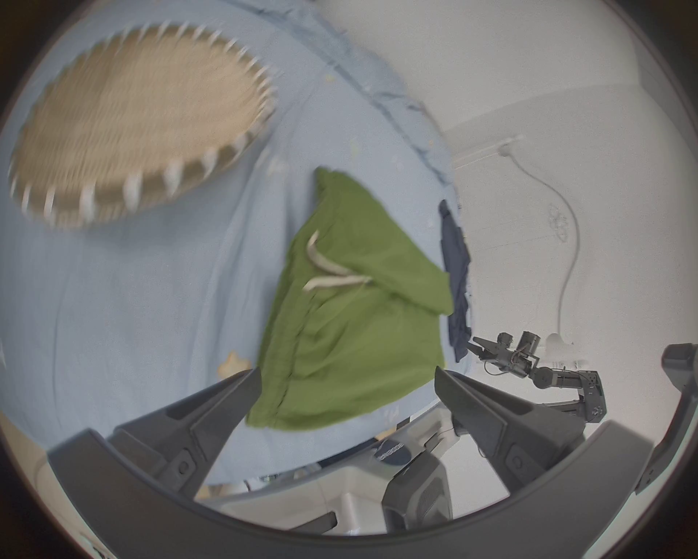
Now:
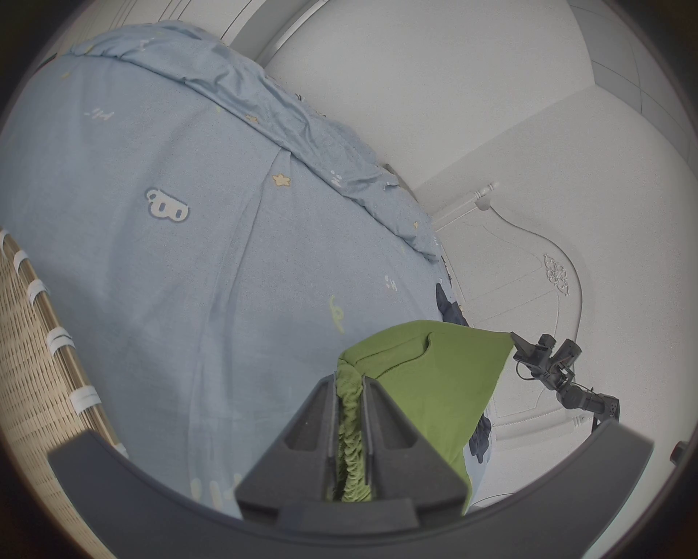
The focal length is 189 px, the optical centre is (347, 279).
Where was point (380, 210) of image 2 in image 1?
[400, 119]
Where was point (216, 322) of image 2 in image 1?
[294, 114]
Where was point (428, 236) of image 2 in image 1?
[441, 156]
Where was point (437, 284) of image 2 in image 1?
[444, 200]
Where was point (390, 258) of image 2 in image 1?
[401, 151]
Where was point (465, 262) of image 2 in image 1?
[477, 197]
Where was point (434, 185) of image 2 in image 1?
[463, 129]
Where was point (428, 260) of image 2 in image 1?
[440, 179]
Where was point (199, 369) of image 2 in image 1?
[284, 124]
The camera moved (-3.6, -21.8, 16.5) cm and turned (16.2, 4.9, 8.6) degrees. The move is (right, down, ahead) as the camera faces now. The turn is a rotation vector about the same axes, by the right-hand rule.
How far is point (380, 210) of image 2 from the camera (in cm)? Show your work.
Same point in image 1: (400, 119)
Lens distortion: too large to triangulate
Estimated depth ≈ 53.1 cm
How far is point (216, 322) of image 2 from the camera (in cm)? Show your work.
Same point in image 1: (294, 114)
Lens distortion: too large to triangulate
Estimated depth ≈ 13.9 cm
